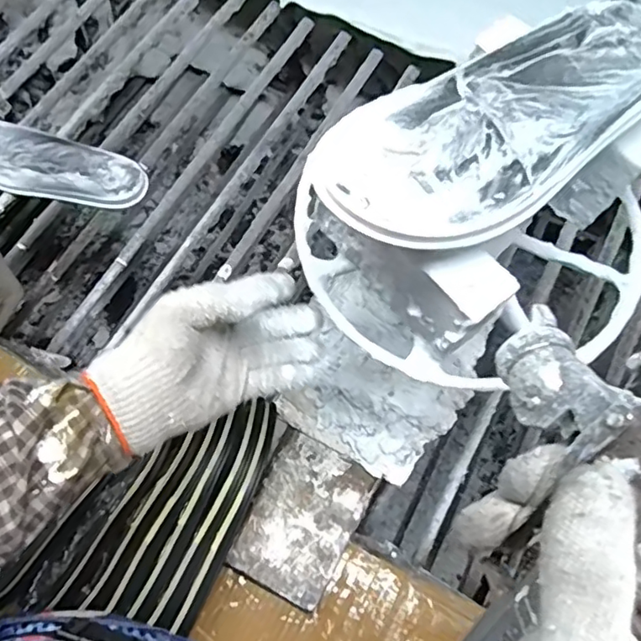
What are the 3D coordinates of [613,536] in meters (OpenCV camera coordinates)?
(0.089, 0.067, 0.176)

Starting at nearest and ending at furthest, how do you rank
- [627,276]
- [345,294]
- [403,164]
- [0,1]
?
1. [403,164]
2. [627,276]
3. [345,294]
4. [0,1]

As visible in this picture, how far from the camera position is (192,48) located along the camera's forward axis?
0.965 metres

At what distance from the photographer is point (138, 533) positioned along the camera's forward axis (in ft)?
1.691

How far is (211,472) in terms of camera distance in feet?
1.732

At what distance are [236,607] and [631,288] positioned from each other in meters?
0.468

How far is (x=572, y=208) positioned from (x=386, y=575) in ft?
1.292

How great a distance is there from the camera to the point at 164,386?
1.228 feet

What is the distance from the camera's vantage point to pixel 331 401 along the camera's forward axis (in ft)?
2.029

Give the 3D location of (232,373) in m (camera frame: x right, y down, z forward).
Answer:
(-0.068, 0.041, 0.431)

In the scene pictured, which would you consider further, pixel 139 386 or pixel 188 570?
pixel 188 570

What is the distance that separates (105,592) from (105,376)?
25.7 cm

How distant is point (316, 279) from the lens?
1.485ft

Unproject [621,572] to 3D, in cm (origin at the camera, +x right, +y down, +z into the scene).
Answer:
(9.2, 7.8, 17.6)

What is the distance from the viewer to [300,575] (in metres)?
0.558

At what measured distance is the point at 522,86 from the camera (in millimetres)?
366

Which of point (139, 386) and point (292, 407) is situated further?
point (292, 407)

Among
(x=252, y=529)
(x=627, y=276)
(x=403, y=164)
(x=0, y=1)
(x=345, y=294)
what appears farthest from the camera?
(x=0, y=1)

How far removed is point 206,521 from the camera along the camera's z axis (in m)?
0.515

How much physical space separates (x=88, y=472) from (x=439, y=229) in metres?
0.266

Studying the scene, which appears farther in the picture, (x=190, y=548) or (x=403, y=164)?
(x=190, y=548)

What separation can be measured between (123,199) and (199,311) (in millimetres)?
486

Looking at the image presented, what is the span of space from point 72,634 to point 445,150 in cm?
39.1
